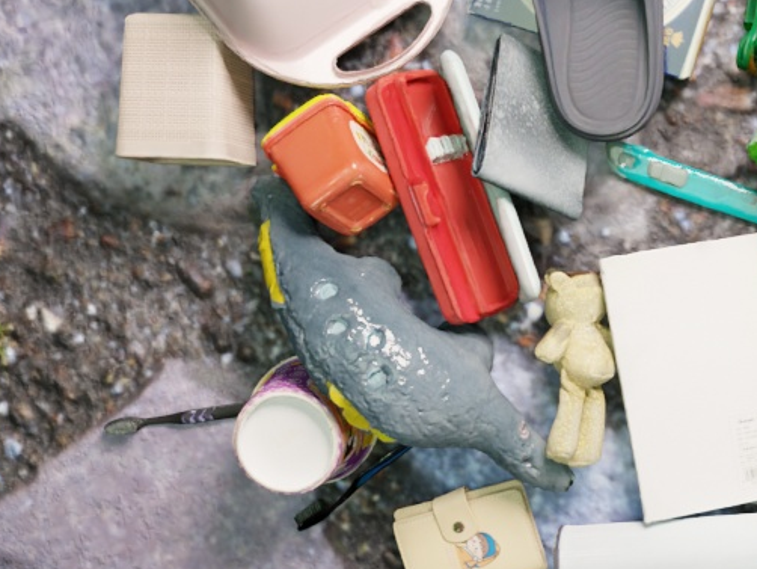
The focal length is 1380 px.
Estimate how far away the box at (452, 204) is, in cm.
107.2
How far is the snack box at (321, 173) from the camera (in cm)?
107.5
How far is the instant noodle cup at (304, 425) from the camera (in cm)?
110.7
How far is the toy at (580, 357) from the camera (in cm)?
109.1
